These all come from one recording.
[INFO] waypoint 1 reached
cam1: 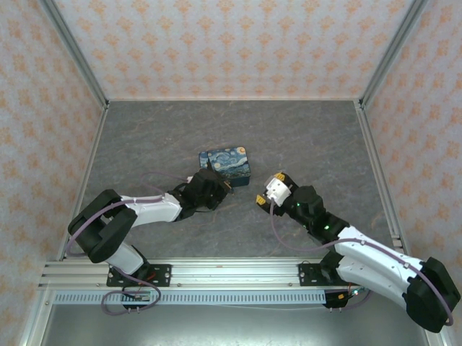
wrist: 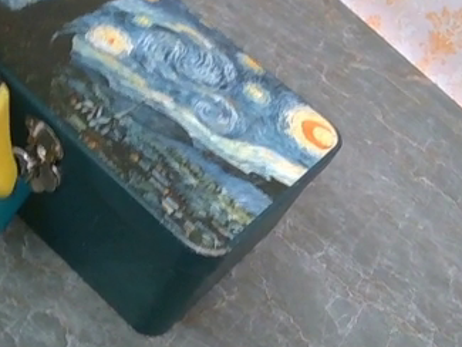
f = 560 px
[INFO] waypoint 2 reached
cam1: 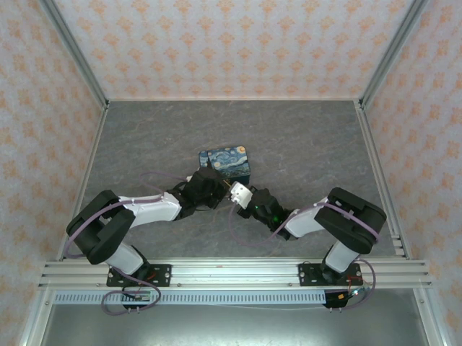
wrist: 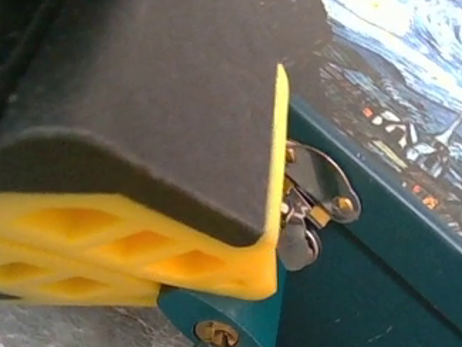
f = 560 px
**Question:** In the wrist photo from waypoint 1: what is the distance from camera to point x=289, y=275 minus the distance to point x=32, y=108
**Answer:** Taking point x=32, y=108 as the reference, point x=289, y=275 is farther away by 0.096 metres.

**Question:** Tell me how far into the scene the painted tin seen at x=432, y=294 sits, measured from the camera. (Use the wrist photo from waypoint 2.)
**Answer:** The z-distance from the camera to the painted tin seen at x=432, y=294 is 0.109 metres.

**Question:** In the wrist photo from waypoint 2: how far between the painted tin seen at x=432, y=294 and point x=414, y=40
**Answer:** The distance separating the painted tin seen at x=432, y=294 and point x=414, y=40 is roughly 0.075 metres.

